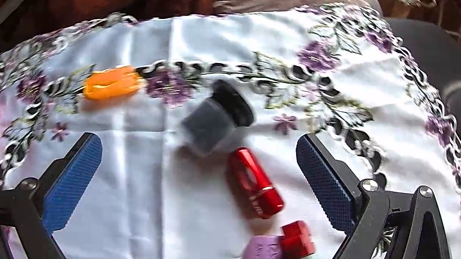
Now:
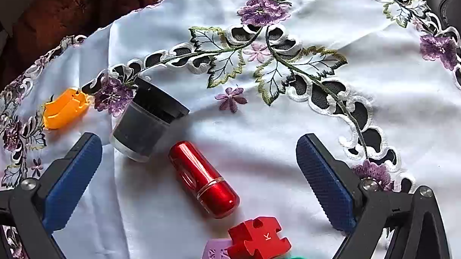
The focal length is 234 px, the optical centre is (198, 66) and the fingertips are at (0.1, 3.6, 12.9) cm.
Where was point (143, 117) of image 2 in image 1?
[219, 116]
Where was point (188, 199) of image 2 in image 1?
[234, 199]
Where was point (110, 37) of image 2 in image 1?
[172, 31]
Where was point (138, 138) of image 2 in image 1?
[209, 133]
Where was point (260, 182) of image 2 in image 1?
[300, 195]
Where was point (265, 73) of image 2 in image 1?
[313, 110]
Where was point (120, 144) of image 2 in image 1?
[186, 134]
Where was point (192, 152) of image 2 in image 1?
[252, 159]
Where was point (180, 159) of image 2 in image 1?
[243, 161]
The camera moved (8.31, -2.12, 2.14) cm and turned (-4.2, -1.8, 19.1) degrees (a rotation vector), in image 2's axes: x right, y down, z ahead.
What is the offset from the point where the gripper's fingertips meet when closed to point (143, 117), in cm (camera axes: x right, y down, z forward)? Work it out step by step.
Same point in image 1: (219, 116)
Lens distortion: small
Corrected for the turn = (219, 116) rotated by (4.2, 1.8, -19.1) degrees = (238, 88)
Disparity in x = 238 − 143 = 95 px
Pixels from centre = 238 − 198 = 40 px
Depth = (focal length × move right − pixels from centre × move ahead) / disparity = (234 × 8.31 − 40 × 2.14) / 95 = (1944.54 − 85.6) / 95 = 1858.94 / 95 = 19.6 cm
Right of the camera ≈ -4.8 cm
Down from the camera ≈ 4.4 cm
From the fingertips = (right, down, depth) − fingertips = (-4.8, 4.4, 19.6) − (0.1, 3.6, 12.9) = (-4.9, 0.8, 6.7) cm
If I closed now, would that point be between the fingertips? no
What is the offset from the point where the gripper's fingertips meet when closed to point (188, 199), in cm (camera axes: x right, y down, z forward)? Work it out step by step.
Same point in image 1: (234, 199)
Lens distortion: too large to triangulate
Depth by eye ≈ 17.1 cm
Right of the camera ≈ -0.9 cm
Down from the camera ≈ 11.0 cm
From the fingertips = (right, down, depth) − fingertips = (-0.9, 11.0, 17.1) − (0.1, 3.6, 12.9) = (-1.0, 7.4, 4.2) cm
If I closed now, would that point be between the fingertips? no
